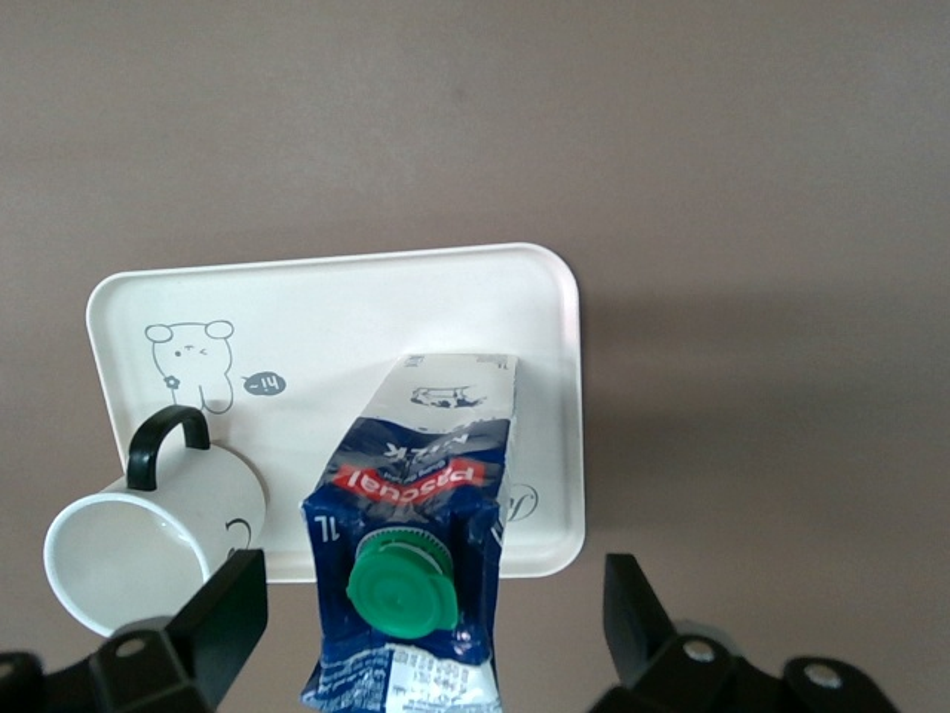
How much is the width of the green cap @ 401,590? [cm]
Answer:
3.2cm
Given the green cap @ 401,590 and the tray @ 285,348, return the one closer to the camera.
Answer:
the green cap
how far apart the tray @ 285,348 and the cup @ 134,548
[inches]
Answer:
6.4in
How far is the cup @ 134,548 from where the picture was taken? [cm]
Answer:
36.7cm
